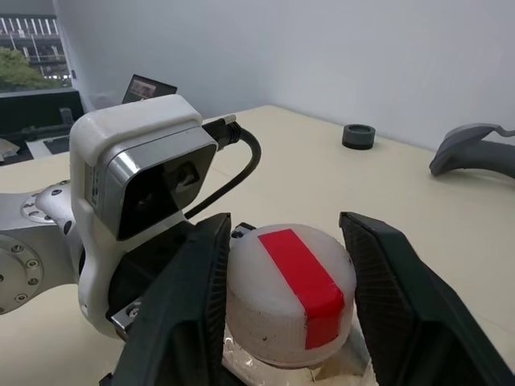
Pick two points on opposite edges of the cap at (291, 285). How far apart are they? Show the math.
Actual size ≈ 4.0 cm
Edges: (289, 368), (293, 224)
Size in pixels = √((293 - 289)² + (368 - 224)²) = 144 px
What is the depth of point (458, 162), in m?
0.475
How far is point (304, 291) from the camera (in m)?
0.079
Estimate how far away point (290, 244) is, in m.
0.092
